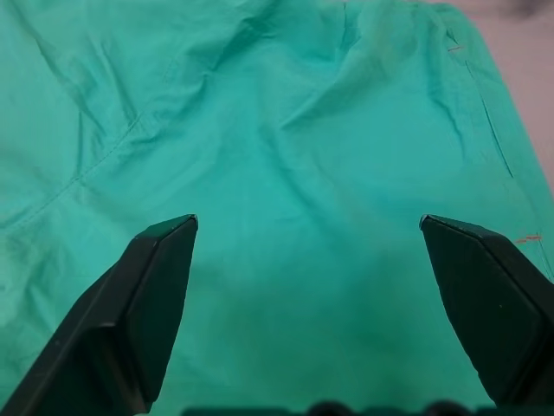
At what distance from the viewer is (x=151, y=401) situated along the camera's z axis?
7.0cm

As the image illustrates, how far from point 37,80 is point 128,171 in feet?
0.306

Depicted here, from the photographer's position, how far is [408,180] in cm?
17.4

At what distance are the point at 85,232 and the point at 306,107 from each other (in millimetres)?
129

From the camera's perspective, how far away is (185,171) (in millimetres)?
177

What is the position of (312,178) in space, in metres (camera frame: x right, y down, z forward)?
(0.019, -0.016, 0.174)

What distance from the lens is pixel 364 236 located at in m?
0.157

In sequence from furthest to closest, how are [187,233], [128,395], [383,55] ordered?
[383,55]
[187,233]
[128,395]

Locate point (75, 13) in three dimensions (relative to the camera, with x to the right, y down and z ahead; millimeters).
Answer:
(-139, -137, 236)

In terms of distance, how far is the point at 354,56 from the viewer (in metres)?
0.202

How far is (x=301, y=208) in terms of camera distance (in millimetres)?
166

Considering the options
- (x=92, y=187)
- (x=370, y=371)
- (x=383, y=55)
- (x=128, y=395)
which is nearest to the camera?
(x=128, y=395)

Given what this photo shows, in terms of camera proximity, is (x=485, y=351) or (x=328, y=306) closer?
(x=485, y=351)

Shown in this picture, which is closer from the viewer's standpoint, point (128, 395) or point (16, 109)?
point (128, 395)

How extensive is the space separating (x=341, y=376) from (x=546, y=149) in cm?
18.1

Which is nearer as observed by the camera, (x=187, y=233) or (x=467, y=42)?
(x=187, y=233)

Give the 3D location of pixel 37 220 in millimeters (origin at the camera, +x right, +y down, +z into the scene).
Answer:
(-110, 6, 157)

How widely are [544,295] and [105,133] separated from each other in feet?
0.646

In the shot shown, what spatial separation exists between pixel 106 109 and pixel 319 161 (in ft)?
0.404

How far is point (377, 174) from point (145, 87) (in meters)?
0.142

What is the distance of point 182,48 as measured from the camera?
207 mm

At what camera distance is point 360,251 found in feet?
0.501

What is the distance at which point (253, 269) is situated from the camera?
0.149 m
